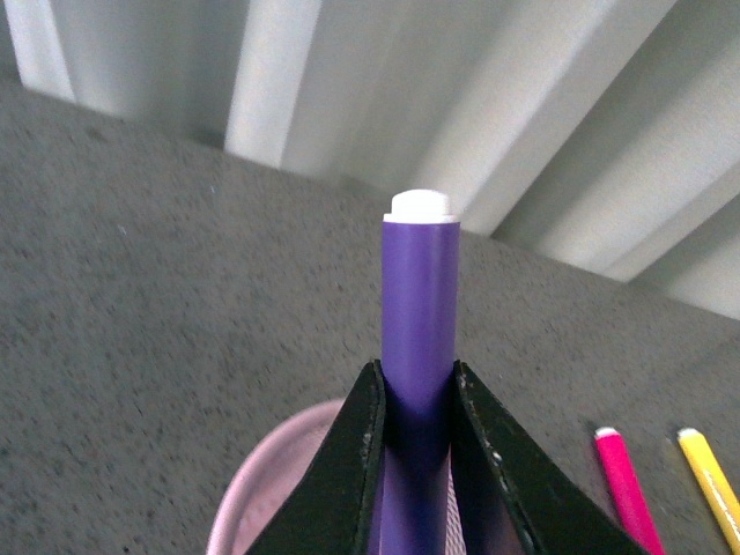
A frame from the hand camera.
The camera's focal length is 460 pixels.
Tell me the distance from the viewpoint to the spot at x=115, y=170.
Options: 45.4 centimetres | 29.6 centimetres
29.6 centimetres
Camera distance of the spot at x=635, y=258?
Options: 42.4 centimetres | 70.6 centimetres
42.4 centimetres
Estimate how far from the lens the spot at x=465, y=165 is.
Options: 36.2 centimetres | 20.2 centimetres
36.2 centimetres
How far away from the viewer does the spot at x=644, y=375 sit?
Options: 22.7 centimetres | 36.2 centimetres
36.2 centimetres
what is distance of the spot at x=585, y=400 to the camera
Options: 31.8 centimetres | 15.0 centimetres
31.8 centimetres
closer to camera: the spot at x=535, y=451 or the spot at x=332, y=118?
Options: the spot at x=332, y=118 | the spot at x=535, y=451
the spot at x=535, y=451
